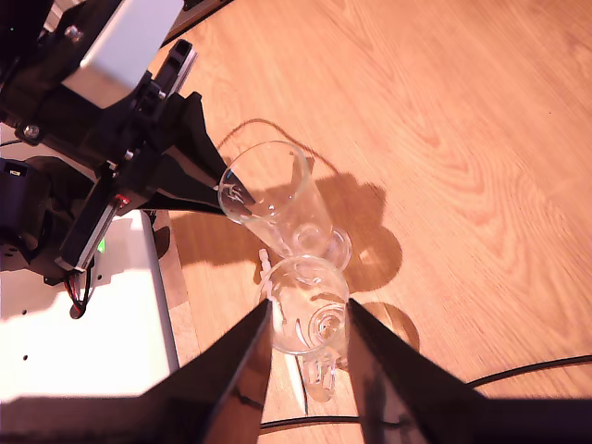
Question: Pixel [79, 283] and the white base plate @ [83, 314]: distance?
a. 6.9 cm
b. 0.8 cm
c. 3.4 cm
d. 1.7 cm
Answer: c. 3.4 cm

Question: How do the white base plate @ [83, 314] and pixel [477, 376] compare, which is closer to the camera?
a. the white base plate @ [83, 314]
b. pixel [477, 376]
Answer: b. pixel [477, 376]

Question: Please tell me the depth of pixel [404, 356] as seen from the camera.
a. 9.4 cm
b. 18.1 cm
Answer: a. 9.4 cm

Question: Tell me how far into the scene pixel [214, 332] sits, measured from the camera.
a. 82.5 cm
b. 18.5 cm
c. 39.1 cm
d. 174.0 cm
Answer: c. 39.1 cm

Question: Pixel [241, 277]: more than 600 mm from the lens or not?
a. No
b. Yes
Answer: a. No

